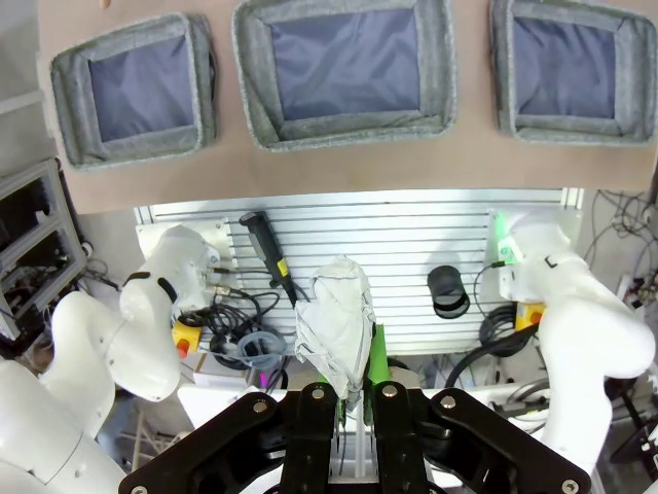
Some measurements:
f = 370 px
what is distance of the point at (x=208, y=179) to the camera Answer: The point at (x=208, y=179) sits about 617 mm away.
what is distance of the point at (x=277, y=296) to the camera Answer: The point at (x=277, y=296) sits about 894 mm away.
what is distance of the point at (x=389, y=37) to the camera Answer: The point at (x=389, y=37) sits about 478 mm away.
